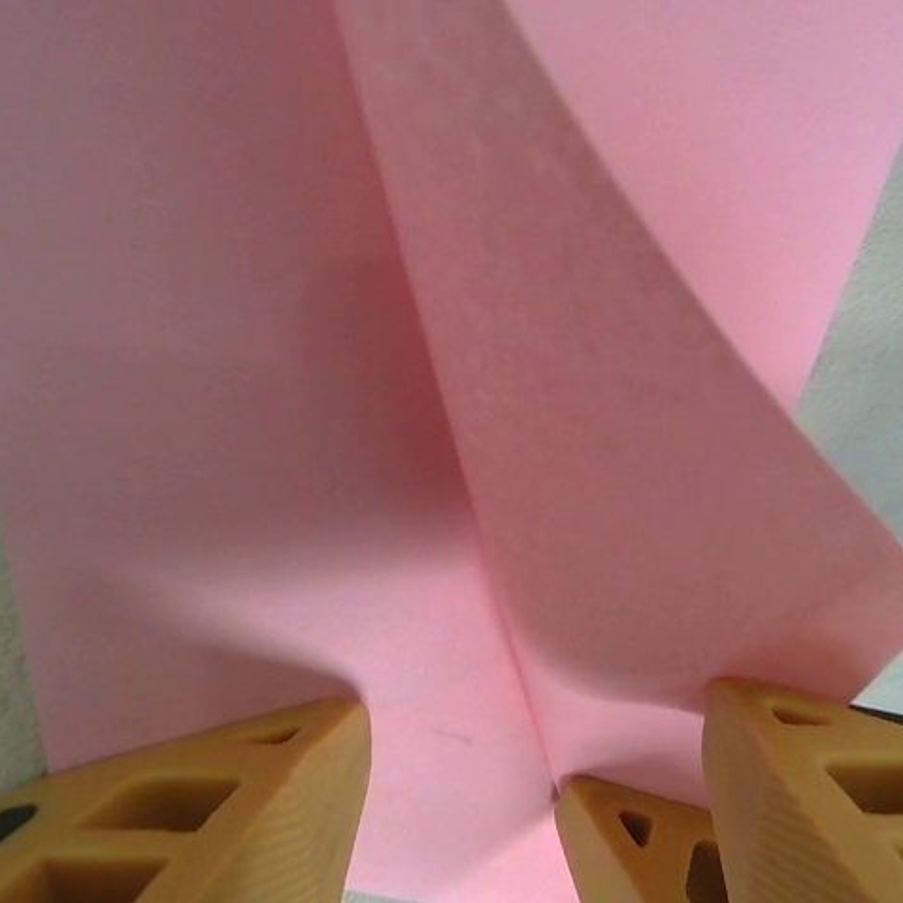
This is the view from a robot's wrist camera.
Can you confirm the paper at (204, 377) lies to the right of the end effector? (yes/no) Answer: No
